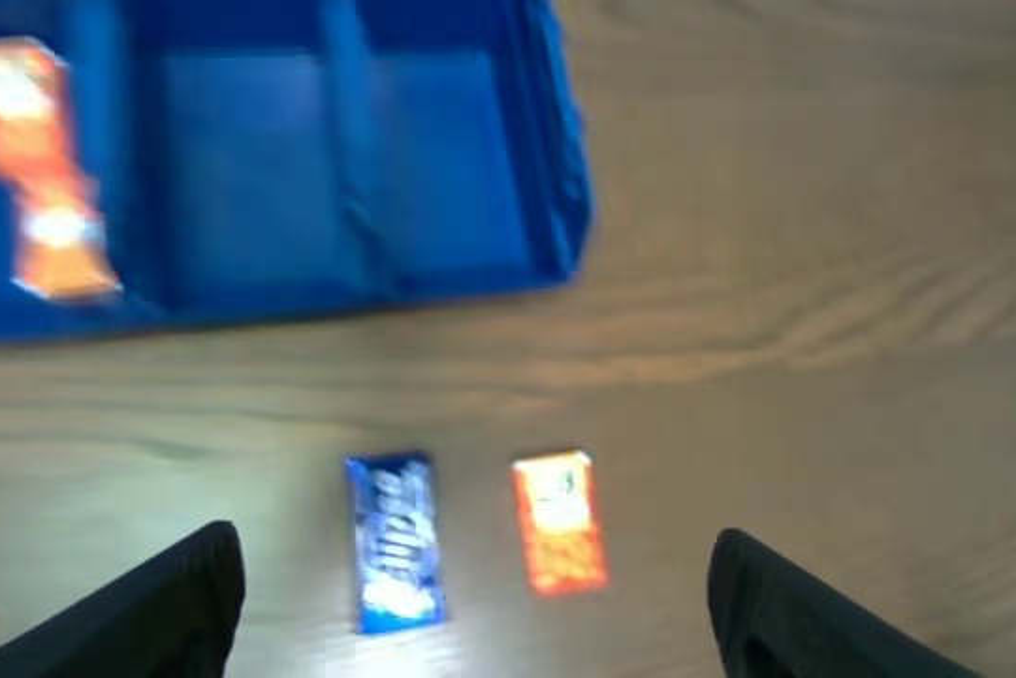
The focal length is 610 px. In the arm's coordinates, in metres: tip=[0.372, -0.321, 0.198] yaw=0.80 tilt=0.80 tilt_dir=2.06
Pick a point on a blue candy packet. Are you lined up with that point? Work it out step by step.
Blue candy packet: at (396, 539)
Going straight down, the gripper lands at: (364, 534)
Gap right in the picture: about 0.013 m
Gap up in the picture: about -0.002 m
Picture right, in the arm's axes = (cos(yaw), sin(yaw)) = (cos(0.80), sin(0.80)) = (0.697, 0.717)
Picture up, in the arm's axes = (-sin(yaw), cos(yaw)) = (-0.717, 0.697)
Move = gap right * picture right + gap up * picture up = 0.013 * (0.697, 0.717) + (-0.002) * (-0.717, 0.697) = (0.010, 0.008) m
Goal = tip + move = (0.372, -0.321) + (0.010, 0.008) = (0.382, -0.313) m
Length of the move = sqrt(0.010^2 + 0.008^2) = 0.013 m
Lined up (within 0.02 m)? 0.013 < 0.02, so yes
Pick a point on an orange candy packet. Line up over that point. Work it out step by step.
Orange candy packet: at (555, 522)
Going straight down, the gripper lands at: (364, 534)
Gap right in the picture: about 0.088 m
Gap up in the picture: about 0.006 m
Picture right, in the arm's axes = (cos(yaw), sin(yaw)) = (cos(0.80), sin(0.80)) = (0.697, 0.717)
Picture up, in the arm's axes = (-sin(yaw), cos(yaw)) = (-0.717, 0.697)
Move = gap right * picture right + gap up * picture up = 0.088 * (0.697, 0.717) + 0.006 * (-0.717, 0.697) = (0.057, 0.067) m
Goal = tip + move = (0.372, -0.321) + (0.057, 0.067) = (0.429, -0.254) m
Length of the move = sqrt(0.057^2 + 0.067^2) = 0.088 m
Lined up before moving (within 0.02 m)? 0.088 >= 0.02, so no
